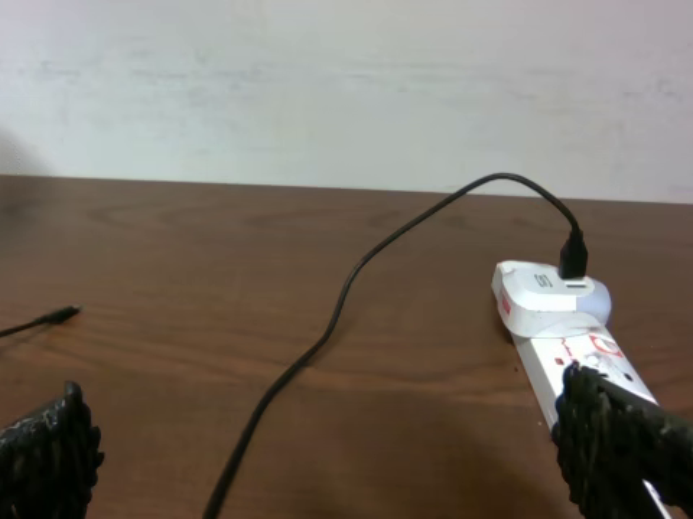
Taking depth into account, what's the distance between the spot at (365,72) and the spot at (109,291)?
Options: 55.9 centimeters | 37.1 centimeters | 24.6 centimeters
37.1 centimeters
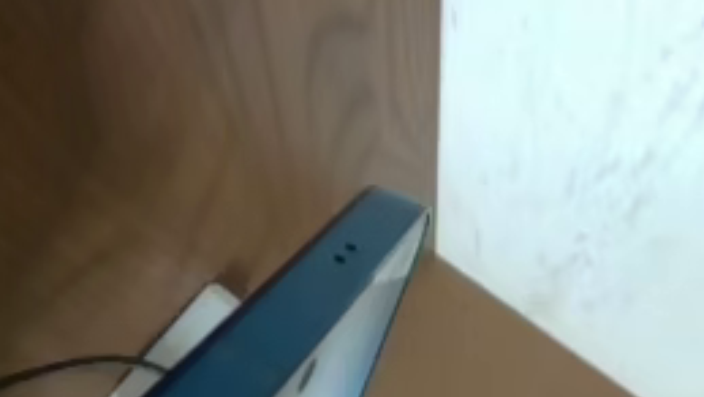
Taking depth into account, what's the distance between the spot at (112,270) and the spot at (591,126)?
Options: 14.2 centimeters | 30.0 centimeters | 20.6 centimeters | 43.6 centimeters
30.0 centimeters
